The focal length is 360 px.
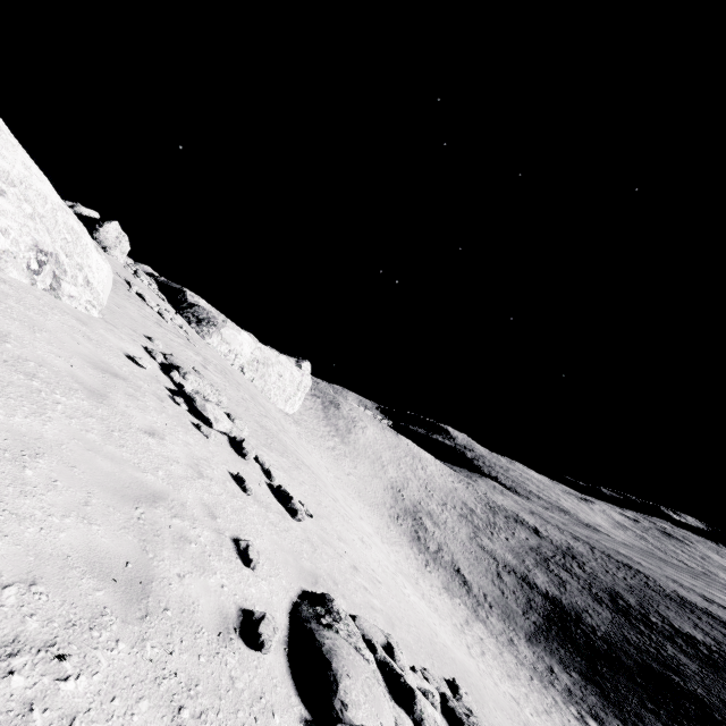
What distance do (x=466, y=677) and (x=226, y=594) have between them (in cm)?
1444

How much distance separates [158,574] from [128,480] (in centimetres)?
159

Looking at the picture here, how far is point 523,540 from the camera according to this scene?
6600cm

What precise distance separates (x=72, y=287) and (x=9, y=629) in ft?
33.2

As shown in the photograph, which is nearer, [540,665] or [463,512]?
[540,665]

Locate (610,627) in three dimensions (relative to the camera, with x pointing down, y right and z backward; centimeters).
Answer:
(3327, 3113, -4559)

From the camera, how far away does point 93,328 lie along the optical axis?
9492mm

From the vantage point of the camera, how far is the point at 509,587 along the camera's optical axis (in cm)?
4703

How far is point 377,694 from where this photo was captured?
479 centimetres

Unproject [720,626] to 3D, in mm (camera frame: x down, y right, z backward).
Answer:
(41914, 56876, -57688)

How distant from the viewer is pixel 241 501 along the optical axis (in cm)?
793

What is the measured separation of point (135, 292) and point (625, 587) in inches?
3240

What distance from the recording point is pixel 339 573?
9969 millimetres

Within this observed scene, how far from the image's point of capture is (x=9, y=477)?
3357mm

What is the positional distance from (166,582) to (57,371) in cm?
417

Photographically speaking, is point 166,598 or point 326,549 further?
point 326,549

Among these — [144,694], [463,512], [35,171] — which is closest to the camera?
[144,694]

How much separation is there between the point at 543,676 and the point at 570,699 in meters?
2.23

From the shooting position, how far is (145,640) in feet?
10.2

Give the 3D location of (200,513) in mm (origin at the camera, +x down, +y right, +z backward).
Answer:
(2426, -2628, -5859)

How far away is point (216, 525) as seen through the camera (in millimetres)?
5961

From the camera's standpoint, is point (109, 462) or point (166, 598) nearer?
point (166, 598)

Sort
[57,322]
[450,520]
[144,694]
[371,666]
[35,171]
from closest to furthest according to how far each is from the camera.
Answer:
[144,694] → [371,666] → [57,322] → [35,171] → [450,520]
